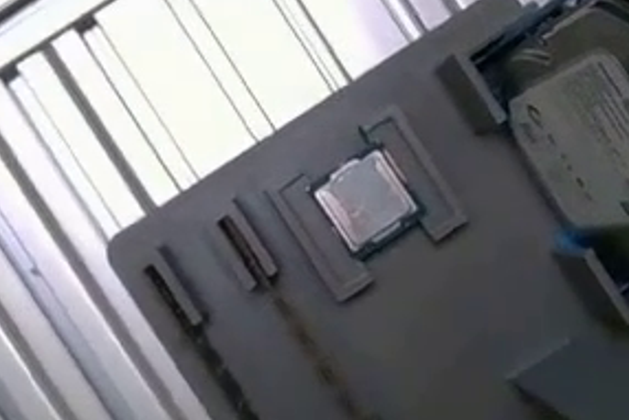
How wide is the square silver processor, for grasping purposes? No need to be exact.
3 centimeters
